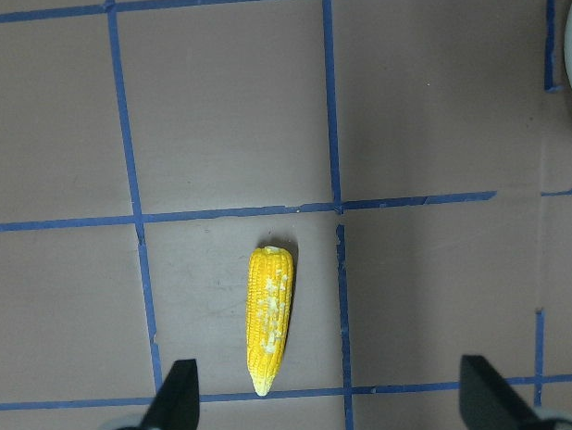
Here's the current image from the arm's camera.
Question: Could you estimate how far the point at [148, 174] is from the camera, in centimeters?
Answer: 50 cm

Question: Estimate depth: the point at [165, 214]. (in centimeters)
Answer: 51 cm

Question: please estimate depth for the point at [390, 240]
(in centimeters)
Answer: 50 cm

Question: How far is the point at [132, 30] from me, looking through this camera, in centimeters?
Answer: 47 cm

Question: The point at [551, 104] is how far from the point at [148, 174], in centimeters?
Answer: 46 cm

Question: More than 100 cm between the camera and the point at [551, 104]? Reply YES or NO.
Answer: NO

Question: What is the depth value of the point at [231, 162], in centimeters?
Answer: 49 cm

